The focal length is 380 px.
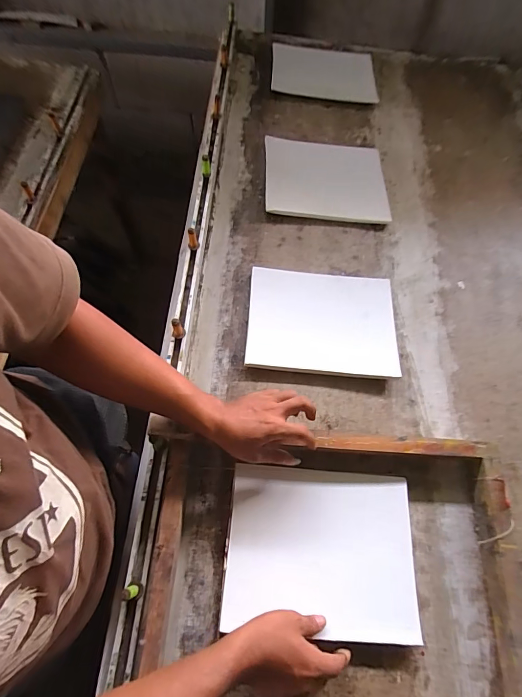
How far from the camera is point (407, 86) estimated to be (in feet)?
3.185

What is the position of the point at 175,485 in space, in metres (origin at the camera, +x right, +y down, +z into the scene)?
(-0.121, 0.194, 0.528)

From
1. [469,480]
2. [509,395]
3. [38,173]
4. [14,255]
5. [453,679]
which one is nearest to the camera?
[14,255]

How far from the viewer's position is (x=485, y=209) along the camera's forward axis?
0.824m

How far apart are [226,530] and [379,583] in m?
0.233

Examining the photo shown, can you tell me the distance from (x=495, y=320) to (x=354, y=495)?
443 mm

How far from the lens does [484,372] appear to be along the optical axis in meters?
0.666

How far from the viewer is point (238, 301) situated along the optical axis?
2.329 feet

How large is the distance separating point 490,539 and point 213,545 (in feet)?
1.302

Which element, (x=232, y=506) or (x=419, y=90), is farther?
(x=419, y=90)

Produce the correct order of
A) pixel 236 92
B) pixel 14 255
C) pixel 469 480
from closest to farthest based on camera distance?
pixel 14 255
pixel 469 480
pixel 236 92

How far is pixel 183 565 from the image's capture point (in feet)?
1.725

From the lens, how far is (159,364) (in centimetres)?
48.6

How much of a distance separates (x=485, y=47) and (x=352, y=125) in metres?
0.800

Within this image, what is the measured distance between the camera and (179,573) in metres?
0.521

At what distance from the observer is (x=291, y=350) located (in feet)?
2.187

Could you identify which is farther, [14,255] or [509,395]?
[509,395]

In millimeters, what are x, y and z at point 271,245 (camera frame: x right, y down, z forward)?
(21, -206, 767)

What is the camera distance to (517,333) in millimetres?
701

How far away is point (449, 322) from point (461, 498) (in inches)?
12.75

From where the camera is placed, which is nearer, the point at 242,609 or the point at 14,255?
the point at 14,255

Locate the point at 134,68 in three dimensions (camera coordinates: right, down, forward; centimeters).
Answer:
(-41.6, -92.2, 130.2)

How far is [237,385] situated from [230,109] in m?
0.686
